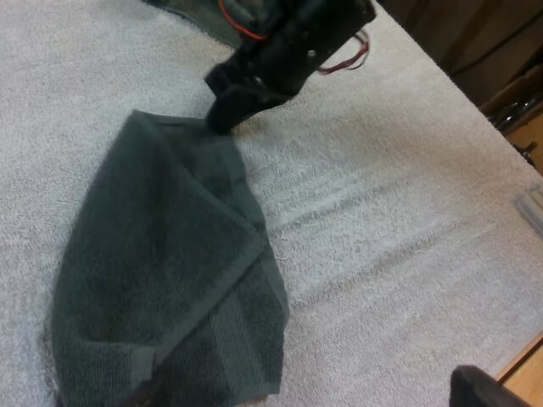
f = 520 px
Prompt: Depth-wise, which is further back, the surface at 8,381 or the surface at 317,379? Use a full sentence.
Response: Between the surface at 8,381 and the surface at 317,379, the one lying at greater depth is the surface at 317,379.

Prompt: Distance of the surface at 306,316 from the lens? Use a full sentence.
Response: The camera is separated from the surface at 306,316 by 43.8 cm.

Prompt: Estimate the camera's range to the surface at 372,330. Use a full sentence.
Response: The range from the camera to the surface at 372,330 is 44.7 cm.

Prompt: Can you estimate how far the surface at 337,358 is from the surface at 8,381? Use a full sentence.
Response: The segment joining the surface at 8,381 and the surface at 337,358 has a length of 24.2 cm.

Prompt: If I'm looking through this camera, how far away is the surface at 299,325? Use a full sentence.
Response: The camera's distance to the surface at 299,325 comes out to 43.3 cm.

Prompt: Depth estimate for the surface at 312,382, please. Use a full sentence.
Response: The range from the camera to the surface at 312,382 is 41.0 cm.

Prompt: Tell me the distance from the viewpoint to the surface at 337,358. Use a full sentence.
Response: From the lens, the surface at 337,358 is about 42.5 cm away.

